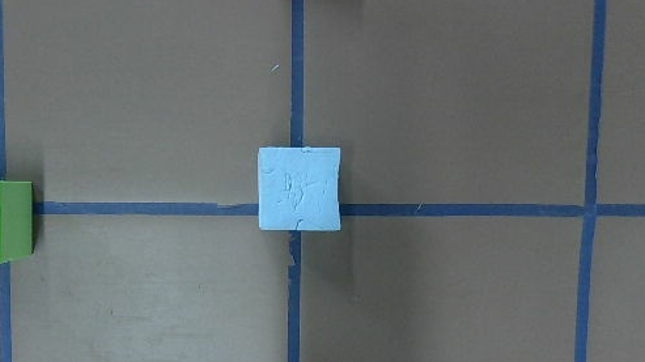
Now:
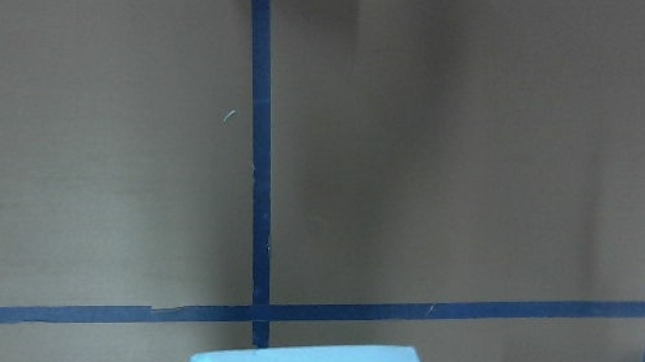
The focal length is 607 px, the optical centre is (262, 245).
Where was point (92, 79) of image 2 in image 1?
[182, 43]
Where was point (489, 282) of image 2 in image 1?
[461, 189]
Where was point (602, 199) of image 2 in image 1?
[540, 128]
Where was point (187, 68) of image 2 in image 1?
[247, 36]
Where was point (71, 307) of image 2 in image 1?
[160, 203]
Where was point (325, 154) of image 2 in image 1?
[340, 95]
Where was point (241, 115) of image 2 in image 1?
[283, 68]
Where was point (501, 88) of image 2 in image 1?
[463, 50]
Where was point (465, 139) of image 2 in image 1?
[438, 85]
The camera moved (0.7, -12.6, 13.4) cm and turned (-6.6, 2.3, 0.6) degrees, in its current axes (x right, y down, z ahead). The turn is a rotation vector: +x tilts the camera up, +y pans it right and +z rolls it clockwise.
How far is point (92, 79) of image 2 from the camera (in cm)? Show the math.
Same point in image 1: (182, 43)
Lens distortion: small
With the camera's turn undone = (182, 43) rotated by (6.6, -2.3, -0.6) degrees = (150, -39)
Shift in y = -39 - 79 = -118 px
Pixels from centre = -39 - 245 = -284 px
Depth = (focal length · move down - pixels from centre · move ahead) / shift = (607 · (-12.6) - (-284) · 13.4) / (-118) = (-7648.2 - (-3805.6)) / (-118) = -3842.6 / (-118) = 32.6 cm
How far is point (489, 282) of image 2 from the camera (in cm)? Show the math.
Same point in image 1: (461, 189)
Lens distortion: small
With the camera's turn undone = (461, 189) rotated by (6.6, -2.3, -0.6) degrees = (437, 117)
Shift in y = 117 - 282 = -165 px
Pixels from centre = 117 - 245 = -128 px
Depth = (focal length · move down - pixels from centre · move ahead) / shift = (607 · (-12.6) - (-128) · 13.4) / (-165) = (-7648.2 - (-1715.2)) / (-165) = -5933 / (-165) = 36.0 cm
